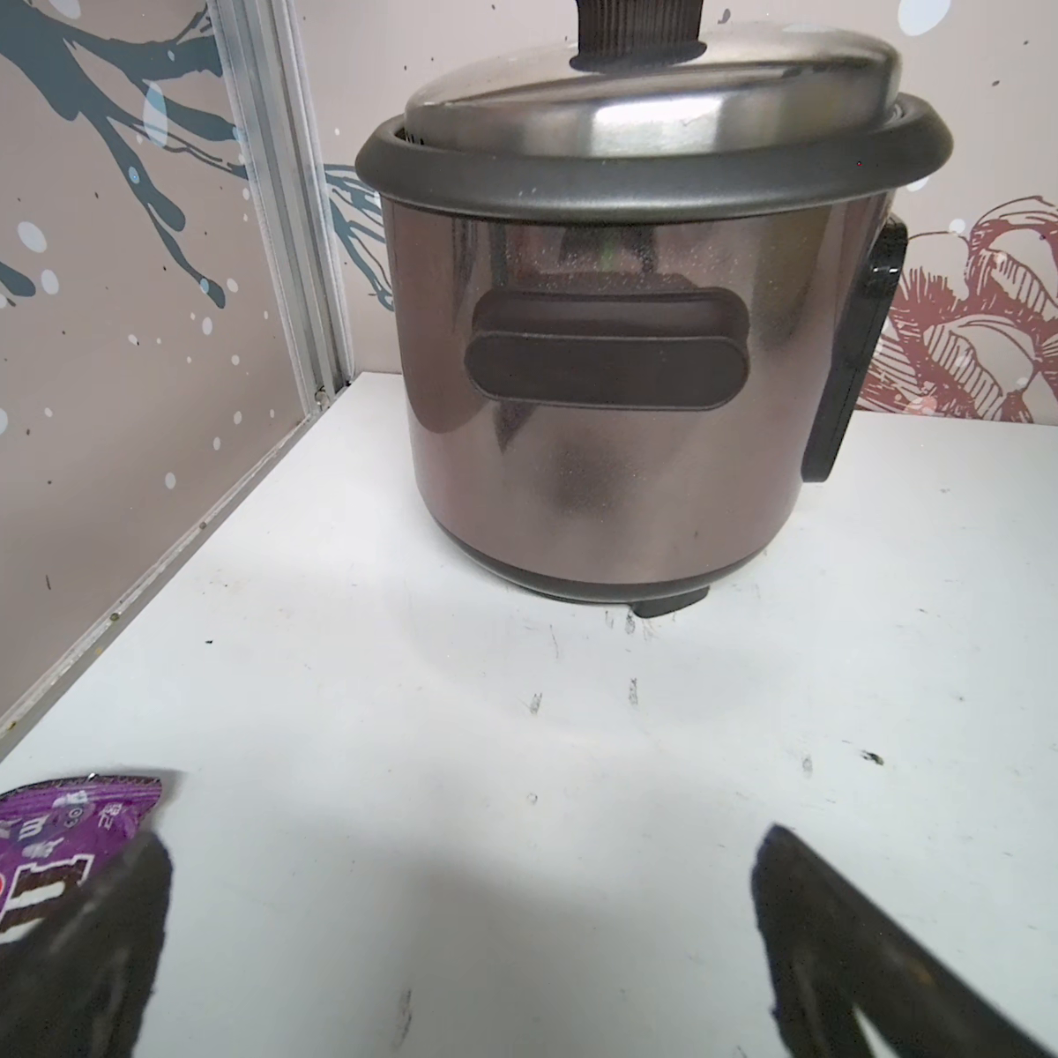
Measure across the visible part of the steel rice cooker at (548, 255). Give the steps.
Physical size ≈ 19.1 cm
Opposite edges: (379, 191), (864, 374)
Apparent size = √((864 − 379)² + (374 − 191)²) = 518 px
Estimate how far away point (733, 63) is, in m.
0.177
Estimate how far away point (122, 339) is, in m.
0.357
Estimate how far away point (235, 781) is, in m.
0.226
